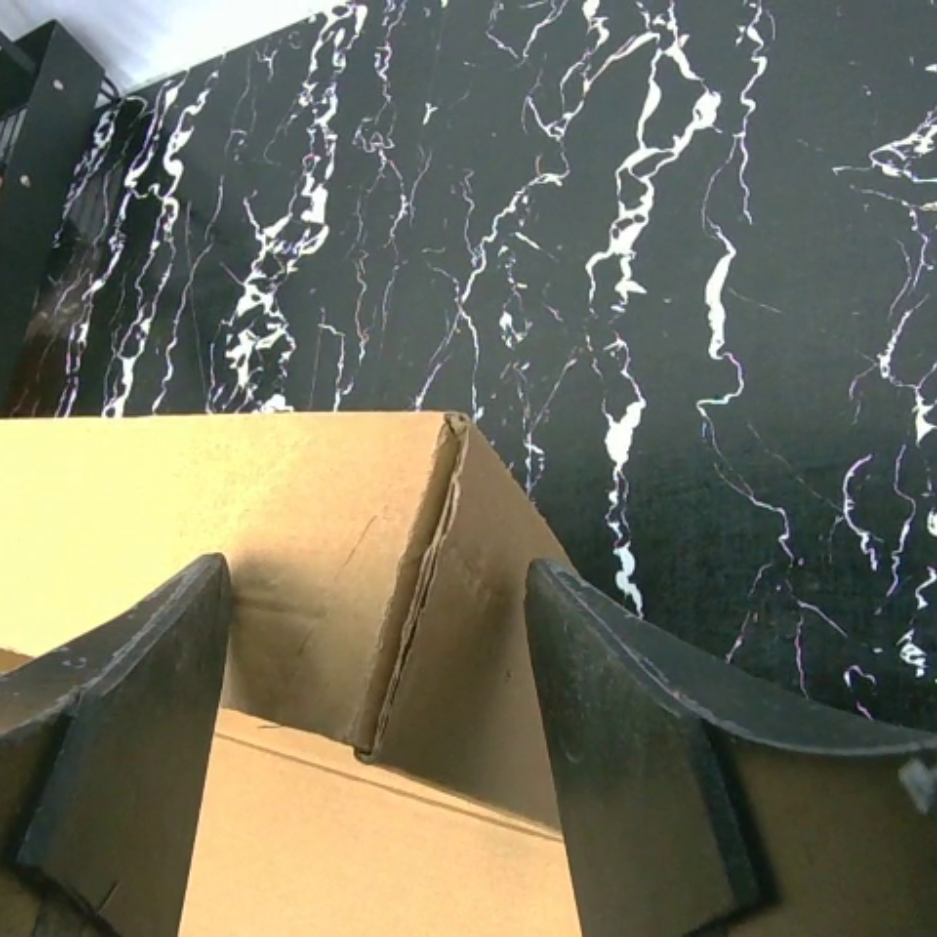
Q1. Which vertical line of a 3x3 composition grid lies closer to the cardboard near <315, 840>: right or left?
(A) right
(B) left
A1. (B) left

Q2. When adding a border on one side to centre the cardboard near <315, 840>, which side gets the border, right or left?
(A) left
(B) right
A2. (A) left

